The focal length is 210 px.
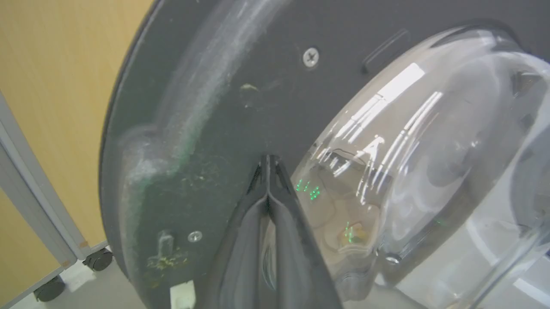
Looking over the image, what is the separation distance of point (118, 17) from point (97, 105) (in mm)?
215

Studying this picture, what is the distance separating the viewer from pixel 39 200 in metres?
0.49

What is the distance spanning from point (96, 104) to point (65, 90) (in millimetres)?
66

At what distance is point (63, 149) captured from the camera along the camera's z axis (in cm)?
49.2

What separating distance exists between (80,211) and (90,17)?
1.667 ft

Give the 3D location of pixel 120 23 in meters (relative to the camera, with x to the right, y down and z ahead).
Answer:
(-0.357, -0.294, 0.478)

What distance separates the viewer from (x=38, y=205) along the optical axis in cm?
49.4

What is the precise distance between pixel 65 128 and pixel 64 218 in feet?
0.86

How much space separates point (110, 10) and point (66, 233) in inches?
23.92

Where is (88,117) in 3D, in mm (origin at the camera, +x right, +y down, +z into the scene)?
(-453, -76, 506)

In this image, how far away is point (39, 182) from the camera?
0.48 meters

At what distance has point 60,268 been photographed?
0.59 metres

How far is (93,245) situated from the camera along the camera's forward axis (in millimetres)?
642

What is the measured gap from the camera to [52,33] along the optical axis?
400mm

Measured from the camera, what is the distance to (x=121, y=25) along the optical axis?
1.582 feet

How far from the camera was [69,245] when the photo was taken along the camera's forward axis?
1.929ft

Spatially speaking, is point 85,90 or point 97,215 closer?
point 85,90

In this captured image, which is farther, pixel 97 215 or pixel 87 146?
pixel 97 215

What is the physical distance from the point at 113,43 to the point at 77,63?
88mm

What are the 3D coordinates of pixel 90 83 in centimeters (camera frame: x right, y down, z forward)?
(-42.9, -15.5, 48.2)
